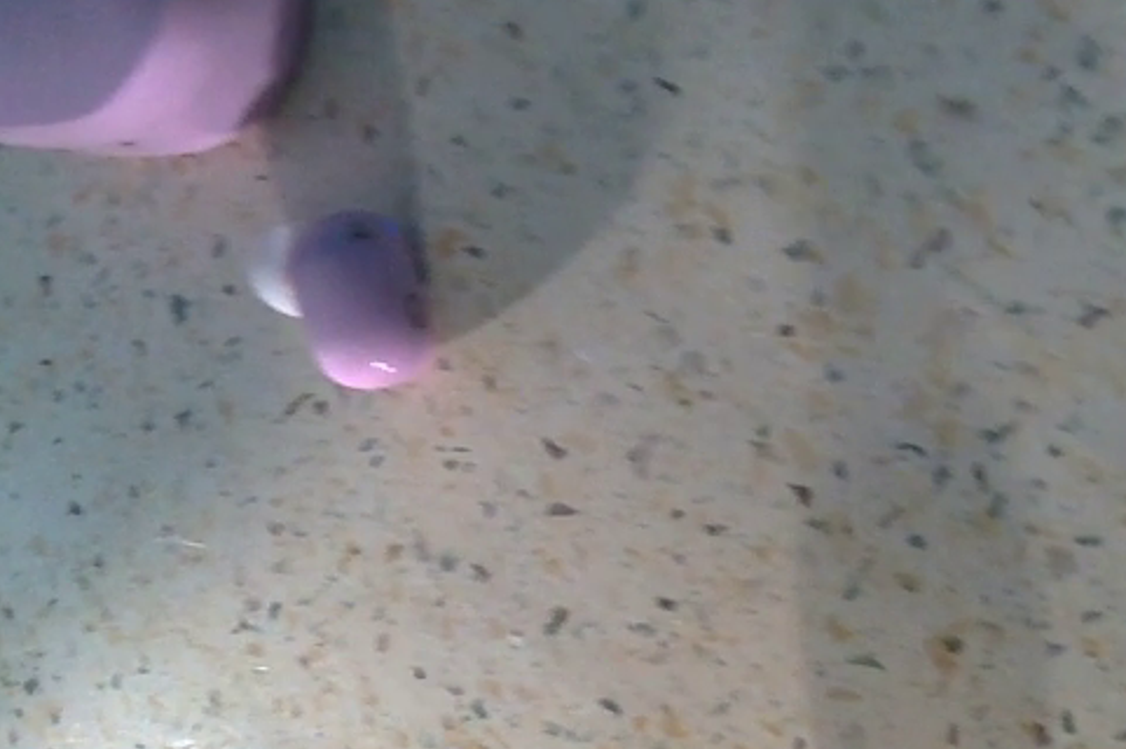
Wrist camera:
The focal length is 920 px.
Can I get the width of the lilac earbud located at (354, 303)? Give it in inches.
0.6
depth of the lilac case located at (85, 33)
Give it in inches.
4.0
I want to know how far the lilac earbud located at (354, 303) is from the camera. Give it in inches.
4.2
